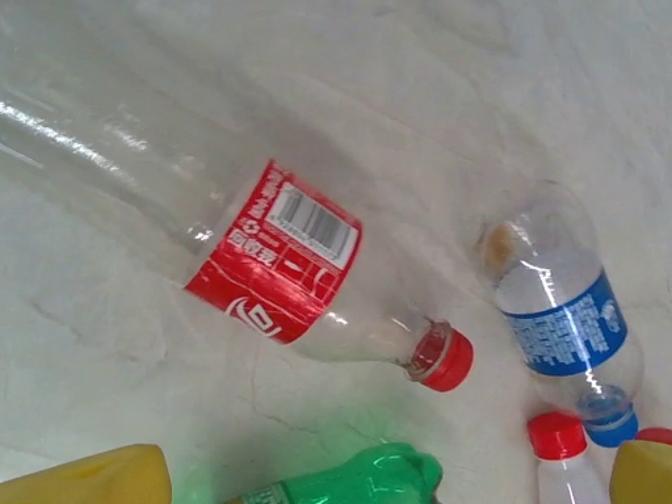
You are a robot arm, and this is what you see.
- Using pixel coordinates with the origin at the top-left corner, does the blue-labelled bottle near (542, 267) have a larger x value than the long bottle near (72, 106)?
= yes
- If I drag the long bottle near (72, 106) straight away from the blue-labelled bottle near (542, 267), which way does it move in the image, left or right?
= left
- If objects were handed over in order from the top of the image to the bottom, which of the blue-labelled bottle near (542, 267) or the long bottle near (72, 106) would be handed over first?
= the long bottle
